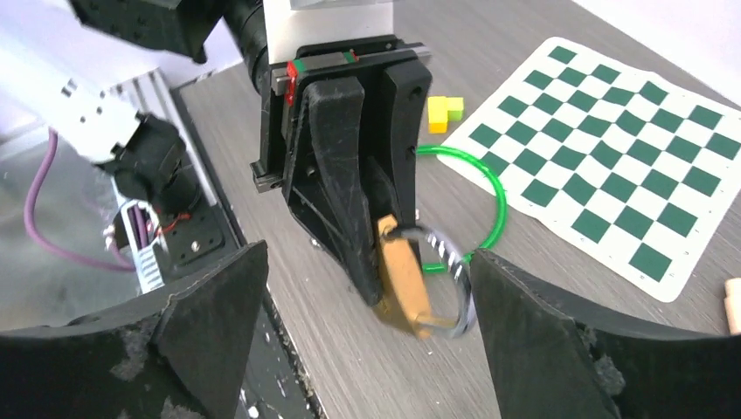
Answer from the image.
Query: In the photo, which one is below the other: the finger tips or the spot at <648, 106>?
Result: the finger tips
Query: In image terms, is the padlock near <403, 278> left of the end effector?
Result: nope
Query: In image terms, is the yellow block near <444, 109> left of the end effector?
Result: nope
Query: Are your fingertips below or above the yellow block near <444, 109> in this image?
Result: below
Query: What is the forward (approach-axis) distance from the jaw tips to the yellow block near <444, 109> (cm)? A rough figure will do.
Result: 38 cm
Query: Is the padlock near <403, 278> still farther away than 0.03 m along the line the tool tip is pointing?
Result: nope
